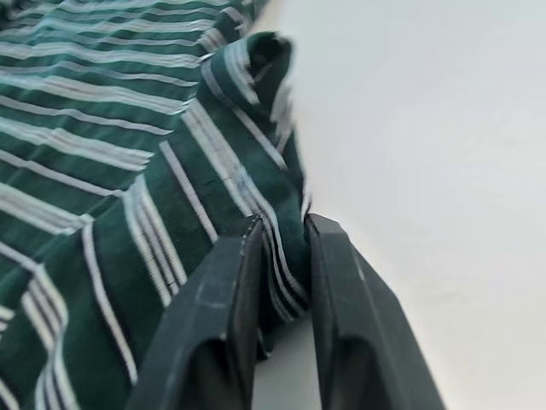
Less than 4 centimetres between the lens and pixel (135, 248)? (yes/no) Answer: No
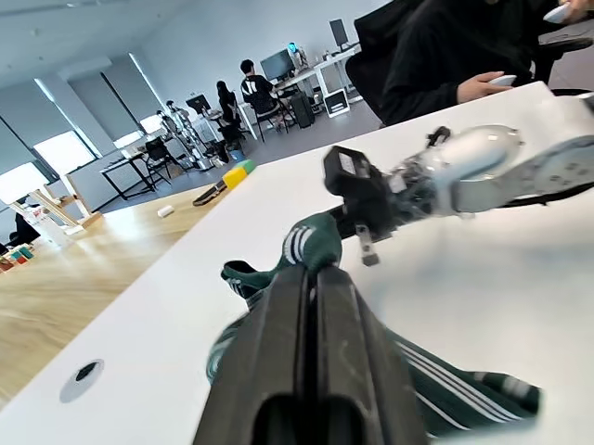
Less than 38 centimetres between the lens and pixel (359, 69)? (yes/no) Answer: No
